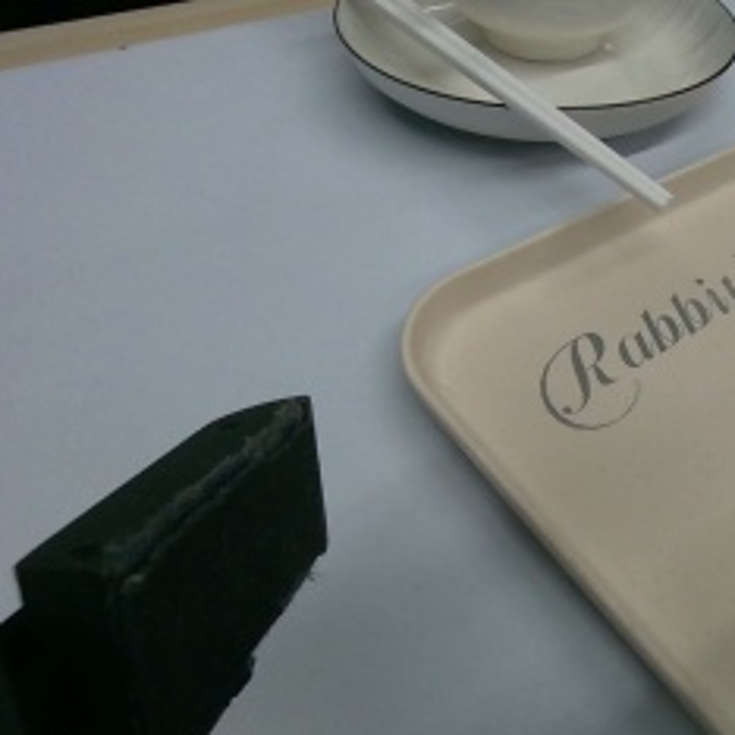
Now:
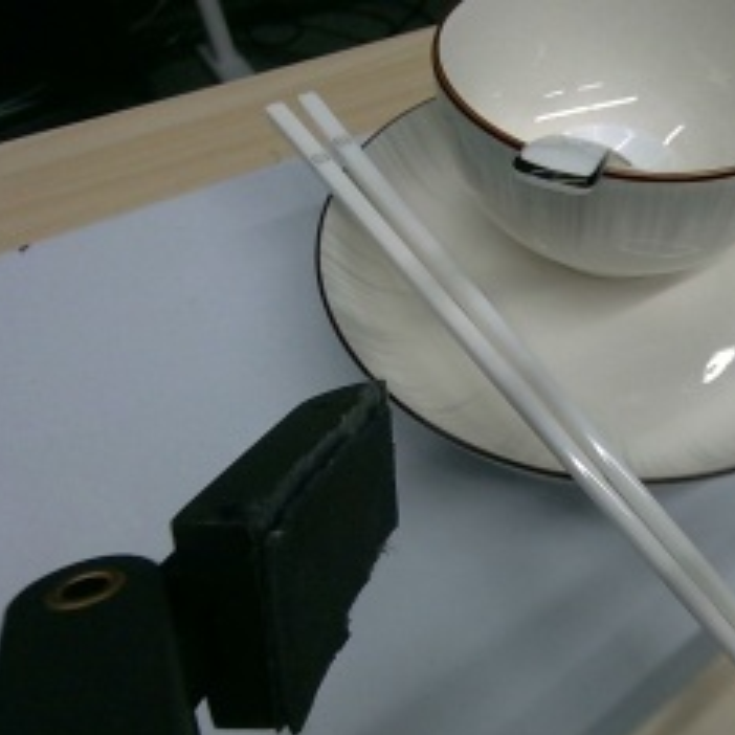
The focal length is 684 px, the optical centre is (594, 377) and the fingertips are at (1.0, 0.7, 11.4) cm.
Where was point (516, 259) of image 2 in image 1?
[473, 36]
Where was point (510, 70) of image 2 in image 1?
out of view
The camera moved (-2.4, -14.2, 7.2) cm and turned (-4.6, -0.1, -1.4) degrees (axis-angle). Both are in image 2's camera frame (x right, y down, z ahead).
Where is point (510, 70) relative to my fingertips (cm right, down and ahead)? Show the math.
Same point in image 1: out of view, so can't triangulate
Depth by eye ≈ 22.2 cm
Right of the camera = (x − centre x) × depth / focal length = (510 − 594) × 22.2 / 684 = -2.7 cm
Down from the camera = (y − centre y) × depth / focal length = (70 − 377) × 22.2 / 684 = -10.0 cm
Offset = (right, down, depth) − fingertips = (-2.7, -10.0, 22.2) − (1.0, 0.7, 11.4) = (-3.7, -10.7, 10.8) cm
Between the fingers? no
